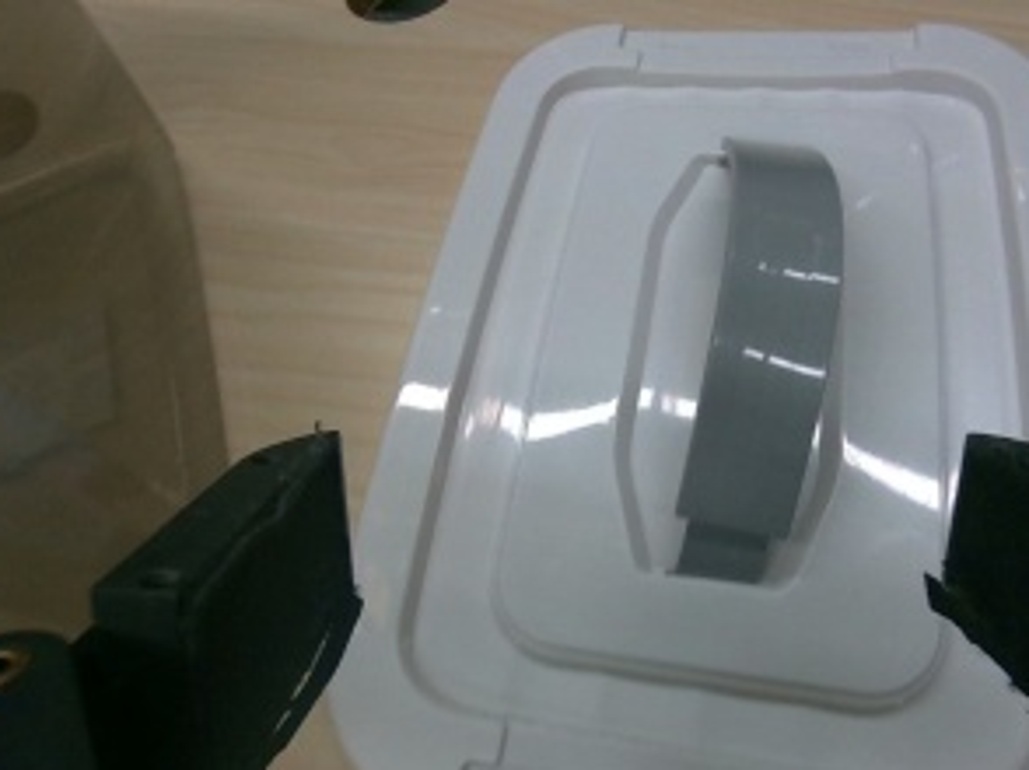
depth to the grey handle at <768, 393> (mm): 156
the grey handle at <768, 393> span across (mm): 25
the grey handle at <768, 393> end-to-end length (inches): 4.1
